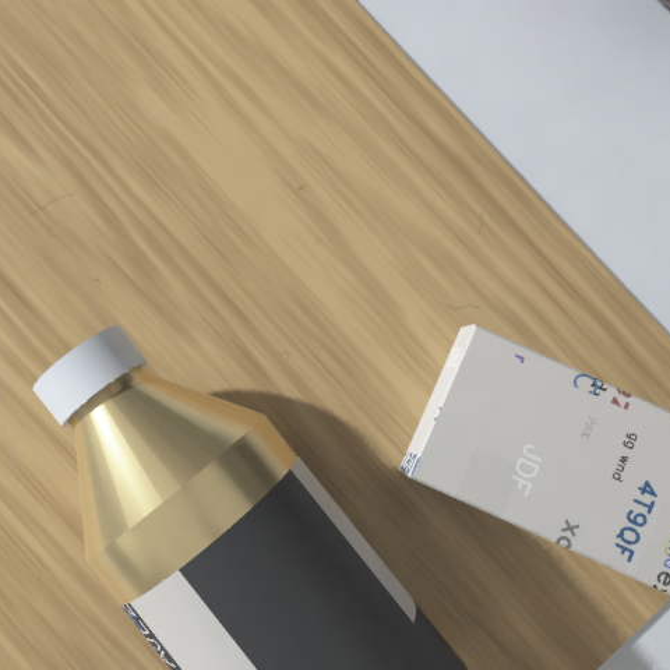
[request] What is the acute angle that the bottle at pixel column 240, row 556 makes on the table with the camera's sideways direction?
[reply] 51 degrees
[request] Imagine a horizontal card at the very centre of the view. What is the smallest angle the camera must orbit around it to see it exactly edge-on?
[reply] 84 degrees
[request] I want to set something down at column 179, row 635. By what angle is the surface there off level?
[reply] 35 degrees
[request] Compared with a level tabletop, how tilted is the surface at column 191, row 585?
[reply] 13 degrees
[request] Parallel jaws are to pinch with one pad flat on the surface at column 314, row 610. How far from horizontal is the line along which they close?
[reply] 66 degrees
